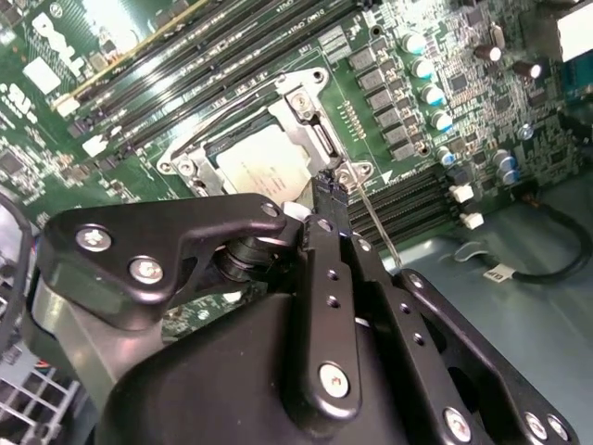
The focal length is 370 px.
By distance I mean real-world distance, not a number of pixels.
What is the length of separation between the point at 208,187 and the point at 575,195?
0.198m

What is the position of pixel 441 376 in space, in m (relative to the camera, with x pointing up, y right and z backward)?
(-0.033, 0.030, -0.076)

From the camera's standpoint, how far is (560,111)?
184 millimetres

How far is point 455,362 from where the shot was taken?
9.9 centimetres

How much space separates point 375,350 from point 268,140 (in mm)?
126

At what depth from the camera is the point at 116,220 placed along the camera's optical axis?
0.077 metres

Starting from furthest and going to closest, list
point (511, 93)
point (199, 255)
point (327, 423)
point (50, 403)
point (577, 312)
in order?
point (50, 403), point (511, 93), point (577, 312), point (199, 255), point (327, 423)

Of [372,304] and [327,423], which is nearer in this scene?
[327,423]

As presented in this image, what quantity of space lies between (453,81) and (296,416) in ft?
0.563

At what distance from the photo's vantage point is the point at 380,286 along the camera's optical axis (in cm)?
10.0

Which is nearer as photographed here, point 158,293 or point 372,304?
point 158,293

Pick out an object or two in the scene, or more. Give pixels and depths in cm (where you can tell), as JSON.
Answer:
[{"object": "thin wire locking lever", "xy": [376, 221]}, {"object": "cpu cover", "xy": [315, 129], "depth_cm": 18.3}]

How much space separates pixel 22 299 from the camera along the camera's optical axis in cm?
19.2

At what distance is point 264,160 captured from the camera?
191 millimetres

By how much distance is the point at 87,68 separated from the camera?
0.173 metres

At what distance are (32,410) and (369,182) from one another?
10.14 inches

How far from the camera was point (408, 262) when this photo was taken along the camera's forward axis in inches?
9.06

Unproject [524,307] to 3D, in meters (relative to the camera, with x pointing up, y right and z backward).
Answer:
(-0.040, 0.107, -0.169)
